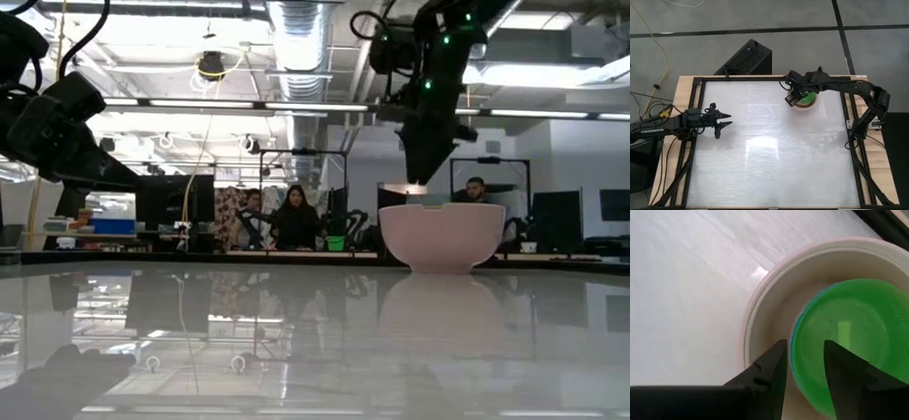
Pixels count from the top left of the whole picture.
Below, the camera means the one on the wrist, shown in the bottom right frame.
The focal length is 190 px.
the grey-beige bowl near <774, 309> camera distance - 193 millimetres
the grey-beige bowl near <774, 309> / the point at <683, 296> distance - 133 millimetres
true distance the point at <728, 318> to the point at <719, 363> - 59 millimetres
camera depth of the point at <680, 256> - 260 millimetres
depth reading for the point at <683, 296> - 255 millimetres
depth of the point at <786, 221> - 254 millimetres
